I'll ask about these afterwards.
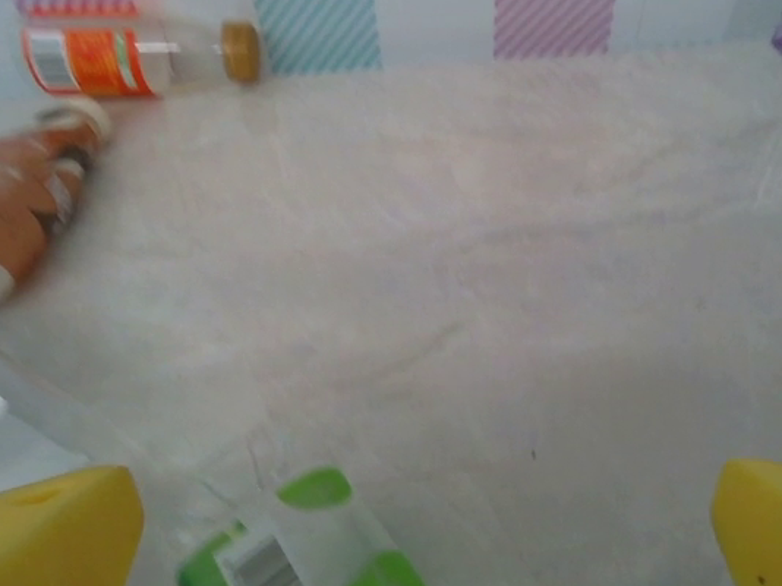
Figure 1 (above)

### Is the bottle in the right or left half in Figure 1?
left

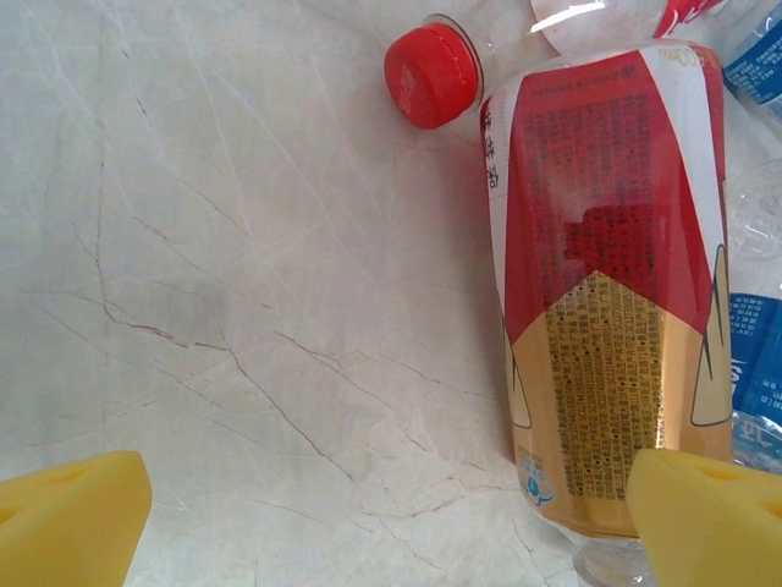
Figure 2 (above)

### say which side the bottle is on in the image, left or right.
right

